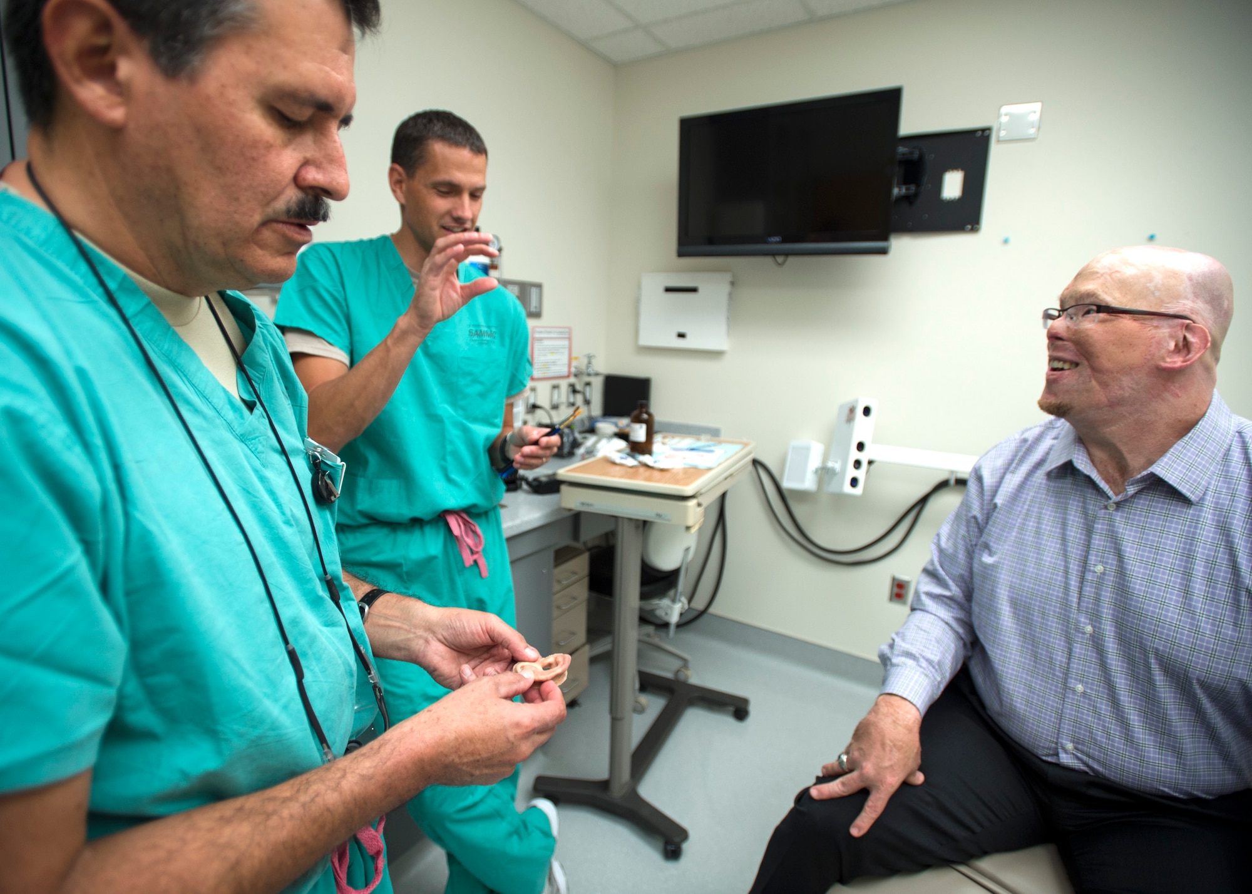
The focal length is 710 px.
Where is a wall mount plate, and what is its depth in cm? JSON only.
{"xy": [940, 181], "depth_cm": 185.1}
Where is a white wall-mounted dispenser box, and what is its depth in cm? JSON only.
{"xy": [685, 310], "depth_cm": 226.7}
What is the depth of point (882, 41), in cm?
188.4
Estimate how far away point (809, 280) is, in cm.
206.7
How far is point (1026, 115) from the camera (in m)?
1.742
